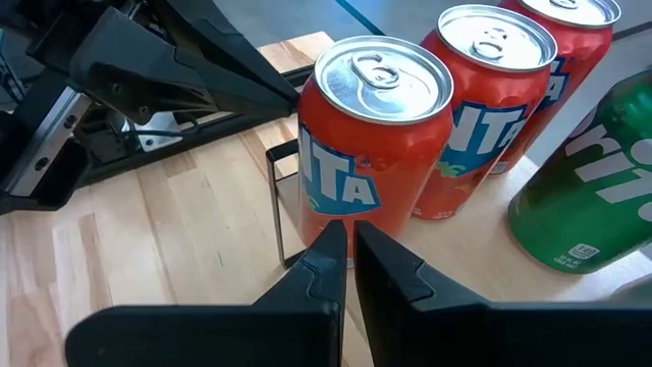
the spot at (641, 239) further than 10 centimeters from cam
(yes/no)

Yes.

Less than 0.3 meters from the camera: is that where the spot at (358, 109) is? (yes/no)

Yes.

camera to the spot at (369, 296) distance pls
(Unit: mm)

85 millimeters.

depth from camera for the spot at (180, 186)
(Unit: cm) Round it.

41 centimeters.

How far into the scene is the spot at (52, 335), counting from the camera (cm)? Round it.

30 centimeters.

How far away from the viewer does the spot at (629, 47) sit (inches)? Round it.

89 inches.

